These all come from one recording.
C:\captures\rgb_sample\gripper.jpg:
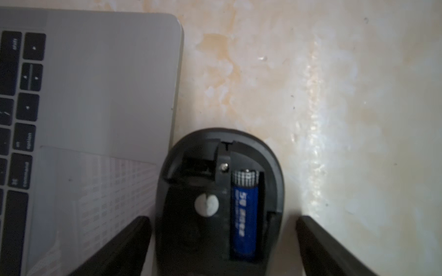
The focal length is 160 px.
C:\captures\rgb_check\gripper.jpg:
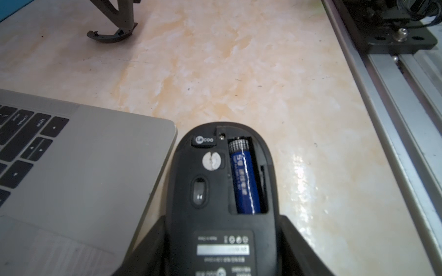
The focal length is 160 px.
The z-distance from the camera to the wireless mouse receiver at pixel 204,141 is 96 mm.
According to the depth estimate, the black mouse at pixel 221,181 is 85 mm from the camera.
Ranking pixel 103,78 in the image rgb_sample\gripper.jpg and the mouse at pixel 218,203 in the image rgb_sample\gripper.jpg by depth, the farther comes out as pixel 103,78 in the image rgb_sample\gripper.jpg.
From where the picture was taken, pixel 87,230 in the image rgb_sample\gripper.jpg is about 109 mm away.
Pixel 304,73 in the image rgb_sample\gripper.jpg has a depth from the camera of 97 mm.
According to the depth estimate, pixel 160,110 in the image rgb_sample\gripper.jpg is 100 mm from the camera.
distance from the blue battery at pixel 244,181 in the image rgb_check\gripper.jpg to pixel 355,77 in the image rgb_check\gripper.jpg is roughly 158 mm
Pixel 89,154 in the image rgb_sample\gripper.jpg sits 107 mm from the camera.
